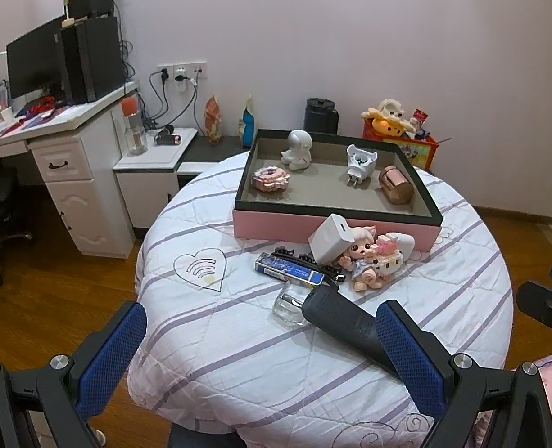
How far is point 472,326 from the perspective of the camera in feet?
0.863

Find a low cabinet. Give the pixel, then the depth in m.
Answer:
[157,161], 1.077 m

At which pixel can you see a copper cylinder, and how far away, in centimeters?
(395, 190), 42.2 centimeters

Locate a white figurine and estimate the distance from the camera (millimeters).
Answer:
[298, 150], 478 millimeters

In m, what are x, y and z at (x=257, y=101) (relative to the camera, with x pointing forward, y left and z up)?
(1.248, 0.084, 0.592)

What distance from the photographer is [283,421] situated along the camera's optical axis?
0.661ft

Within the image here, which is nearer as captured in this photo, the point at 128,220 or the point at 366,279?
the point at 366,279

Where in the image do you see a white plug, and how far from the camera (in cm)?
(360, 163), 48.6 cm

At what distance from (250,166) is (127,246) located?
3.558 ft

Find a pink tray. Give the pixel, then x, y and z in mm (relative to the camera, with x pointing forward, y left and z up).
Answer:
(288, 228), at (353, -16, -6)

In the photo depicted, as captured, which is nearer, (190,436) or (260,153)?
(190,436)

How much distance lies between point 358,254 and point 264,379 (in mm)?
175

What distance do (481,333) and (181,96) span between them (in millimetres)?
1420

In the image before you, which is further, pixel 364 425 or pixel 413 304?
pixel 413 304

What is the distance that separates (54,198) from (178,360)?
1155mm

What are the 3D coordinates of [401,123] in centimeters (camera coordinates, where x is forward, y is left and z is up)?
(102.4, -52.9, 41.6)

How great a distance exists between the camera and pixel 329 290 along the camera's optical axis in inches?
10.69

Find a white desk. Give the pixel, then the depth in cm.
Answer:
(54, 138), 76.4 cm

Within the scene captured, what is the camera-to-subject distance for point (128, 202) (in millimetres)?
1174

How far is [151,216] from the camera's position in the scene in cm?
123.2

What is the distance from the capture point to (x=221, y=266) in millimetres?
328

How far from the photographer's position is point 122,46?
1016 mm

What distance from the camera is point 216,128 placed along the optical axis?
1236 millimetres
